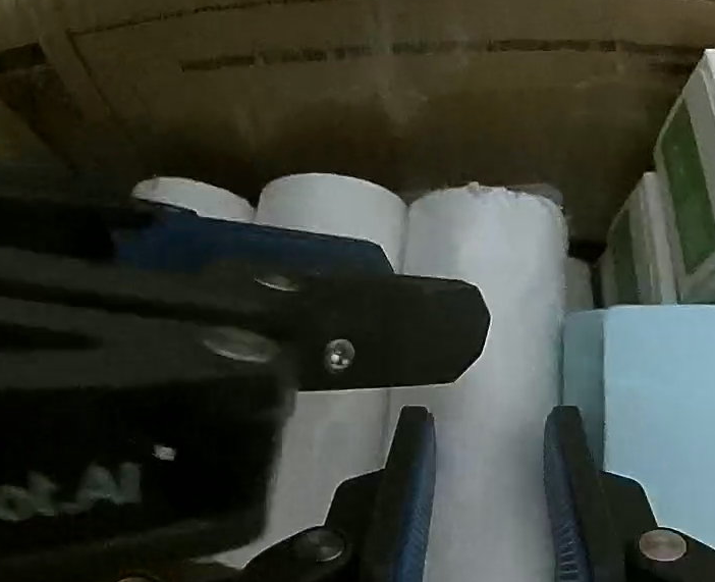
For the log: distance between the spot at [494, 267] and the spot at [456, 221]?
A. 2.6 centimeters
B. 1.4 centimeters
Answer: B
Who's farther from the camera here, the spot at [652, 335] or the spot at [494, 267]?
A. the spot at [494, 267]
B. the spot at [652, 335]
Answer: A
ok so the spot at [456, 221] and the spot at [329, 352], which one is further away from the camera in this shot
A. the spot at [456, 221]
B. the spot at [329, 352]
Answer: A
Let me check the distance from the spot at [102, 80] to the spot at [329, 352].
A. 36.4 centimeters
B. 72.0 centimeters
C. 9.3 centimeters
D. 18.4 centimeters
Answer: C
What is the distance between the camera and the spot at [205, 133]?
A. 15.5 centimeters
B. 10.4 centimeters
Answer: A
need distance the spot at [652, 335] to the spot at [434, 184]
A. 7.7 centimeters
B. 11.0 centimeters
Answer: A
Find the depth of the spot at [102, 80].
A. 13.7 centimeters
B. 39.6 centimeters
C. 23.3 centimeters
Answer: A
